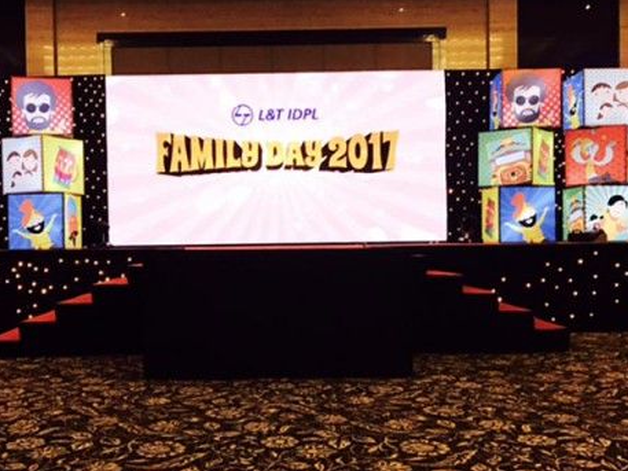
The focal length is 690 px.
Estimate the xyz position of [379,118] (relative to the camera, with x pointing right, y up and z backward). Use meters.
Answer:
(0.72, 1.27, -7.66)

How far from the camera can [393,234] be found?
7706 mm

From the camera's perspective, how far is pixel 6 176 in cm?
695

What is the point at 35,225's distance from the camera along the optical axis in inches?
272

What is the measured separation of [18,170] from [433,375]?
501cm

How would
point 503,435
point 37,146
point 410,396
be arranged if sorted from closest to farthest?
point 503,435
point 410,396
point 37,146

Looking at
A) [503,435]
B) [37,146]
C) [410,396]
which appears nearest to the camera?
[503,435]

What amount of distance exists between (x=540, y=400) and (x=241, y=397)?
1.36m

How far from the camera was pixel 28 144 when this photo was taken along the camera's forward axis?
22.6 ft

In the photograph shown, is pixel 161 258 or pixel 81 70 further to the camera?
pixel 81 70

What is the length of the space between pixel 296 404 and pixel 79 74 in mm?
5839

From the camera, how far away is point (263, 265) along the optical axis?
361cm

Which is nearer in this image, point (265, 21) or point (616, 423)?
point (616, 423)

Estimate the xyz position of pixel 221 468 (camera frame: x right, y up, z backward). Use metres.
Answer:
(-0.30, -0.75, -2.19)

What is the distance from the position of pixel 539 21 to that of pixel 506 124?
1488 mm

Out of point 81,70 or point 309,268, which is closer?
point 309,268

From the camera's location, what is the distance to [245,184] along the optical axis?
7.68 metres

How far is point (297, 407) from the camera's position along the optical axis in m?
3.02

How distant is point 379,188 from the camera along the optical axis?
7.69m

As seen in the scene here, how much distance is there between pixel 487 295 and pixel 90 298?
271cm

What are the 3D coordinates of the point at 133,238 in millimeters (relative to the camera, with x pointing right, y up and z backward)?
(-1979, -30, -7526)

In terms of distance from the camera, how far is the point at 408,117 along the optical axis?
7.68 m

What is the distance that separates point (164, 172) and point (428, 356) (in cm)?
419
